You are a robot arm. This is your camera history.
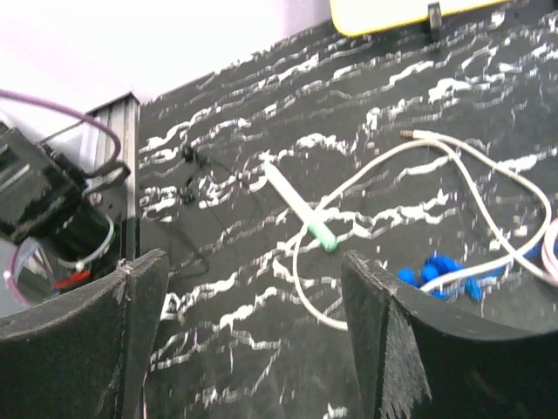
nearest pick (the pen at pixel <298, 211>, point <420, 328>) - Point <420, 328>.
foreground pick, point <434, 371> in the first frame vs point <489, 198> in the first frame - Point <434, 371> in the first frame.
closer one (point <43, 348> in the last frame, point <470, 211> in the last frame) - Point <43, 348> in the last frame.
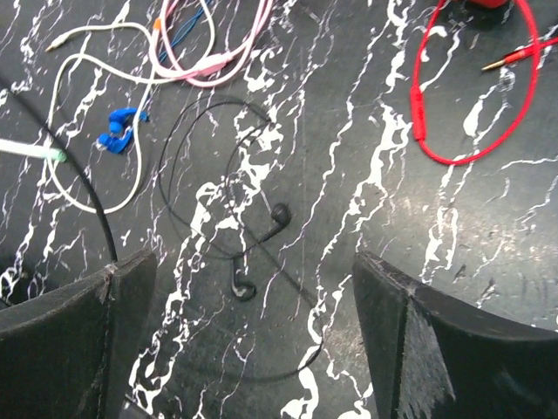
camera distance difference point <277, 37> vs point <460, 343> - 27.6 cm.
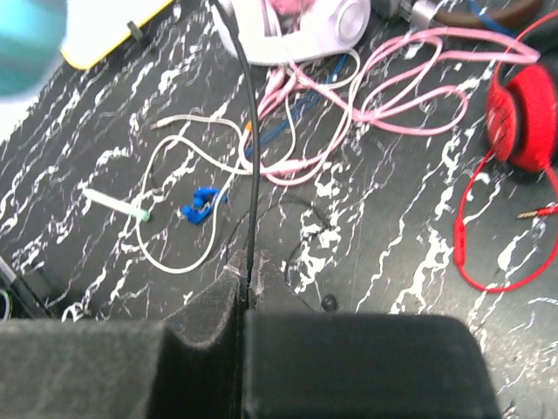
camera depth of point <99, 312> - 46.2 cm.
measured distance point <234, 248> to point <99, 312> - 19.5 cm.
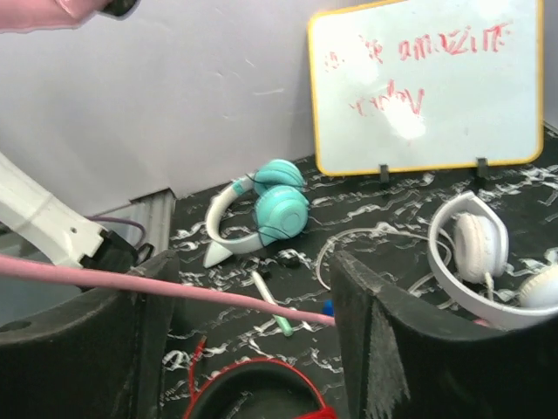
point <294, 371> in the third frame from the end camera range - 30.2 cm.
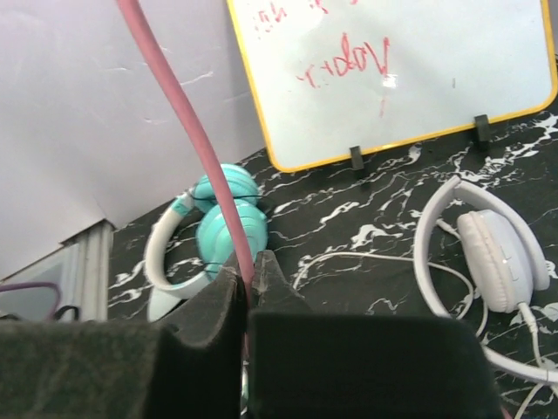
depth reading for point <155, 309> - 47.5 cm.
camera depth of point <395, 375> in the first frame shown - 8.6 cm.
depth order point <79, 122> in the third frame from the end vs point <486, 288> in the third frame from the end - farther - Point <79, 122> in the third frame from the end.
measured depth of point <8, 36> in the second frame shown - 46.8 cm.
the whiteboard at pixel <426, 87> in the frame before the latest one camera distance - 61.7 cm.
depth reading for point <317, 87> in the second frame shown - 32.5 cm.
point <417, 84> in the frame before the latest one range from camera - 62.0 cm.
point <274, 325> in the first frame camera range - 28.5 cm.
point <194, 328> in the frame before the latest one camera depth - 53.7 cm.
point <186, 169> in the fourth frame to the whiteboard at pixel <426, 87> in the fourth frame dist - 48.4 cm.
